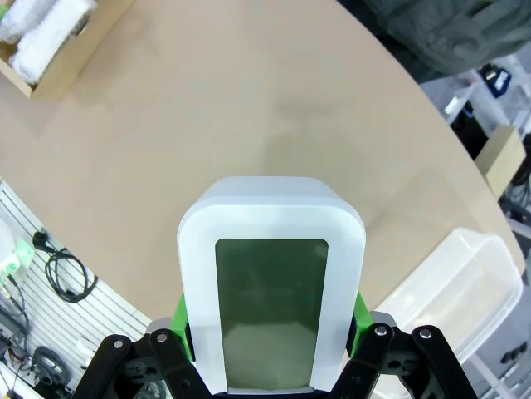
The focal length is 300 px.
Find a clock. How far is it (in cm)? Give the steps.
Position in the image: (271, 283)
Edges: (182, 285), (358, 285)
Span in the image = 358 - 182 = 176 px
Real span ≈ 6.3 cm
Depth = focal length · real span / span in the image = 300 · 6.3 / 176 = 10.7 cm
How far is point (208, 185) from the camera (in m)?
0.439
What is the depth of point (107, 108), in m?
0.401
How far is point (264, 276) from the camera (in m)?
0.102
